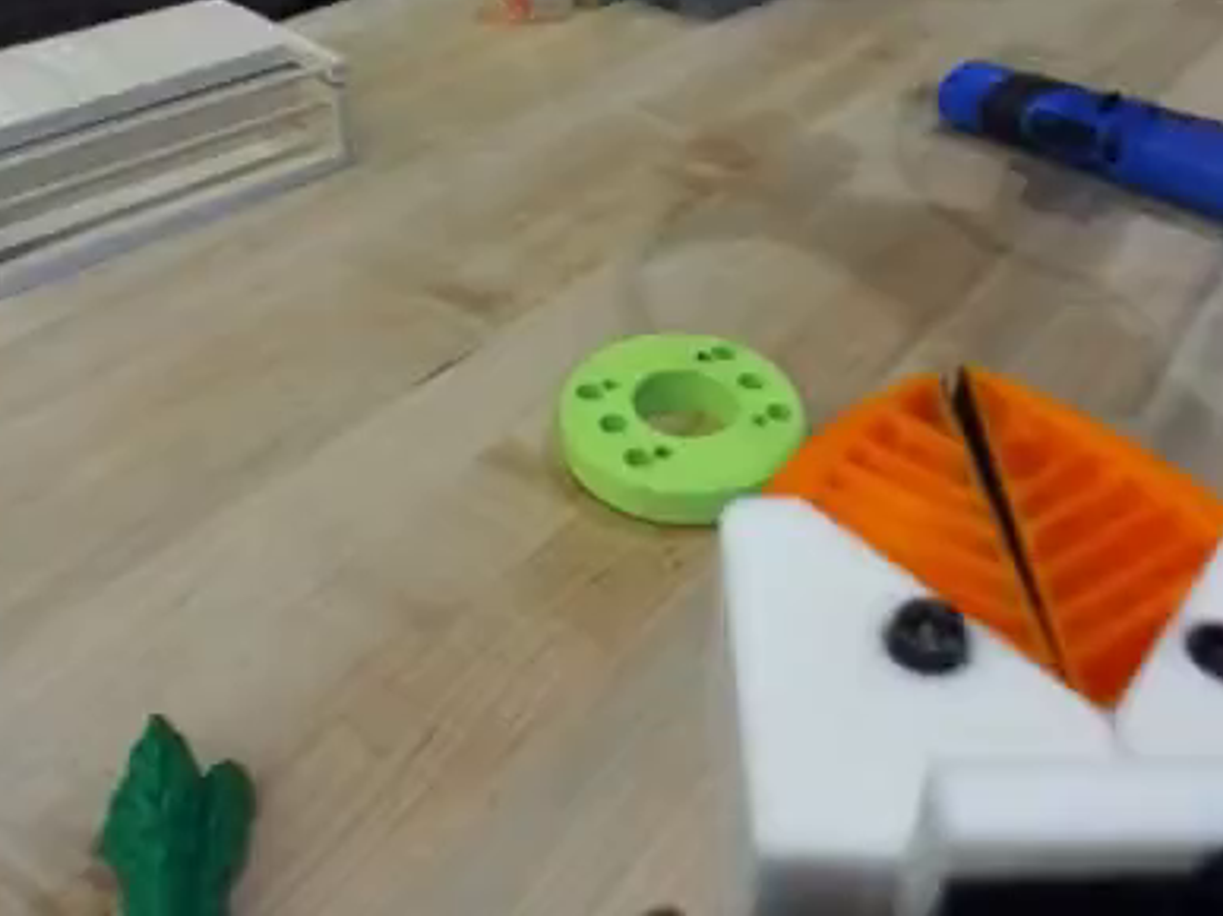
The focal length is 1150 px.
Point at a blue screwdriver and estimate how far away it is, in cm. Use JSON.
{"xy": [1145, 137], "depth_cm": 58.0}
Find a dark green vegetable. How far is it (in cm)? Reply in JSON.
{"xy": [175, 816], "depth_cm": 27.1}
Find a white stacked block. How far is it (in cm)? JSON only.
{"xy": [90, 137], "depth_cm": 48.7}
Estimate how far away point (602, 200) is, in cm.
55.8
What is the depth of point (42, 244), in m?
0.477
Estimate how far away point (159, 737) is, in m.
0.280
